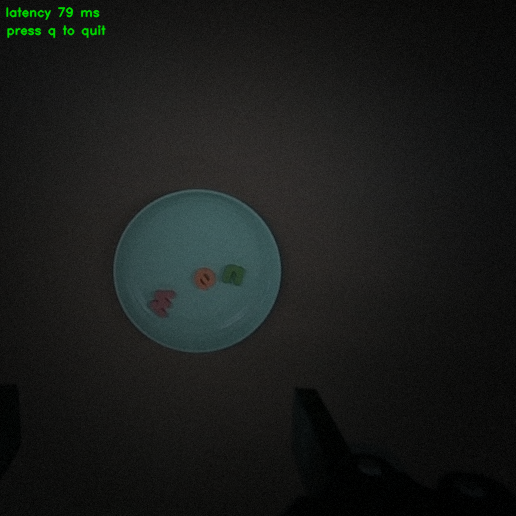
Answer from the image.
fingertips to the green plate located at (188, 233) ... 0.406 m
